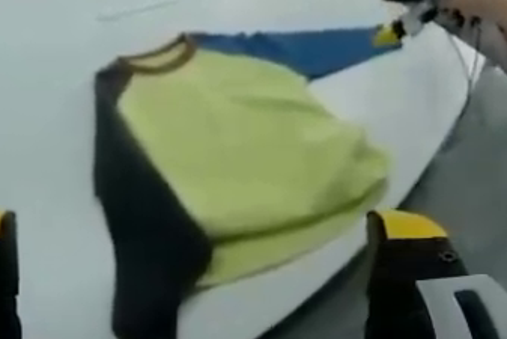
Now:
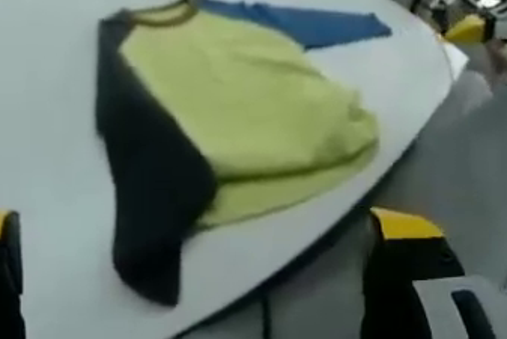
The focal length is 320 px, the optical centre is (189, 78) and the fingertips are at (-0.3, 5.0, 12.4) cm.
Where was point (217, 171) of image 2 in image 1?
[213, 233]
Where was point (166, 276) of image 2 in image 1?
[162, 336]
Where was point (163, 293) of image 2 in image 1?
out of view
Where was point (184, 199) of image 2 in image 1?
[179, 264]
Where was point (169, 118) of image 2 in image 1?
[164, 180]
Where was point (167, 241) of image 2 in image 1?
[163, 305]
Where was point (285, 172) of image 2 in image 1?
[285, 226]
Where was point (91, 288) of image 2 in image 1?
out of view
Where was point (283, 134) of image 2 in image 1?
[283, 185]
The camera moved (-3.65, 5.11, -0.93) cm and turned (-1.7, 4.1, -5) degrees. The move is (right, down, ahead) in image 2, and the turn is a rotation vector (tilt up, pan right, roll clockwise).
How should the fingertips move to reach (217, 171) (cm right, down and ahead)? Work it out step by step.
Same point in image 1: (213, 233)
Lens distortion: too large to triangulate
Depth by eye ≈ 29.0 cm
Right of the camera ≈ 2.6 cm
Down from the camera ≈ 8.6 cm
Offset = (right, down, depth) - fingertips = (2.6, 8.6, 29.0) - (-0.3, 5.0, 12.4) = (2.9, 3.6, 16.6) cm
Between the fingers? no
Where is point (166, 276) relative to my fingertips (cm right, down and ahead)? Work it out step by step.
Same point in image 1: (162, 336)
Lens distortion: too large to triangulate
Depth by eye ≈ 21.6 cm
Right of the camera ≈ -1.8 cm
Down from the camera ≈ 15.5 cm
Offset = (right, down, depth) - fingertips = (-1.8, 15.5, 21.6) - (-0.3, 5.0, 12.4) = (-1.5, 10.5, 9.2) cm
Between the fingers? no
